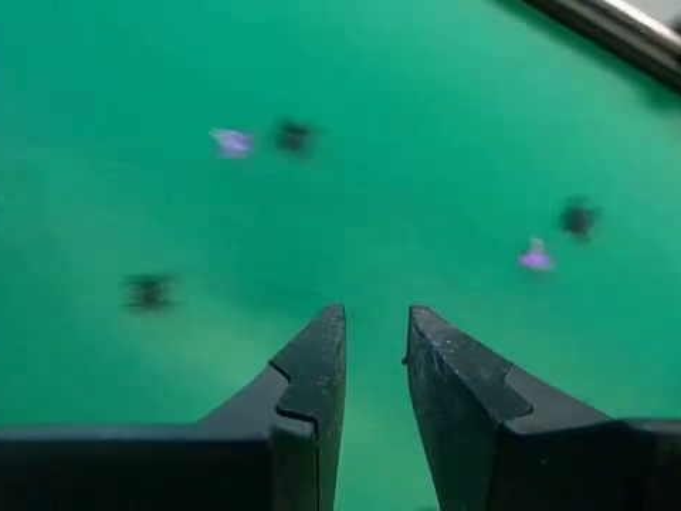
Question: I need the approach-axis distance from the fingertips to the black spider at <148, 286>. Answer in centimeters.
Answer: 18.6 centimeters

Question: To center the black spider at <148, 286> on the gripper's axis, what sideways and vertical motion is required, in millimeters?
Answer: 141 millimeters left and 74 millimeters down

